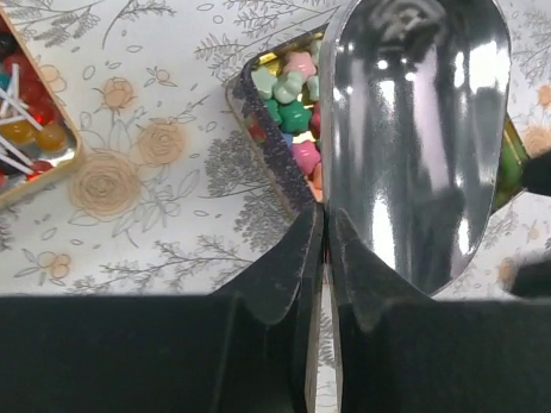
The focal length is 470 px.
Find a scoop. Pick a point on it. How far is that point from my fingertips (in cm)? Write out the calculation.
Where the fingertips would meet: pixel (325, 218), depth ≈ 14.9 cm
Scoop: pixel (417, 62), depth ≈ 14.4 cm
Ahead = object depth - fingertip depth = 14.4 - 14.9 = -0.5 cm
Right of the fingertips ≈ 2.8 cm
Down from the fingertips ≈ -4.9 cm
Total distance = sqrt(ahead^2 + right^2 + down^2) = sqrt((-0.5)^2 + 2.8^2 + (-4.9)^2) = 5.7 cm
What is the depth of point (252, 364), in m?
0.05
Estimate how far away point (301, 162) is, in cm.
31.4
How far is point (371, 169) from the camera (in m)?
0.14
